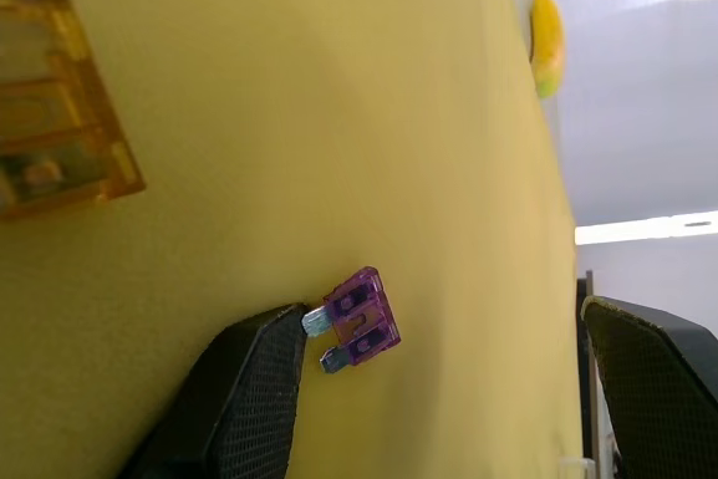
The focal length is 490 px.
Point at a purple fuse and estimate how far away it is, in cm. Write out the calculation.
Location: (359, 321)
Opposite edges: (335, 288), (368, 359)
Span in the image = √((368 - 335)² + (359 - 288)²) = 78 px
Actual span ≈ 1.7 cm
Depth = focal length · actual span / span in the image = 490 · 1.7 / 78 = 10.7 cm
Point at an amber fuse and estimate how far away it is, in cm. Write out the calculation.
Location: (56, 126)
Opposite edges: (72, 5), (72, 204)
Span in the image = 204 - 5 = 199 px
Actual span ≈ 2.3 cm
Depth = focal length · actual span / span in the image = 490 · 2.3 / 199 = 5.7 cm
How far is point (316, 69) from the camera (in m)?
0.10
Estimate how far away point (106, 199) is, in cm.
6.0
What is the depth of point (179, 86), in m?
0.07
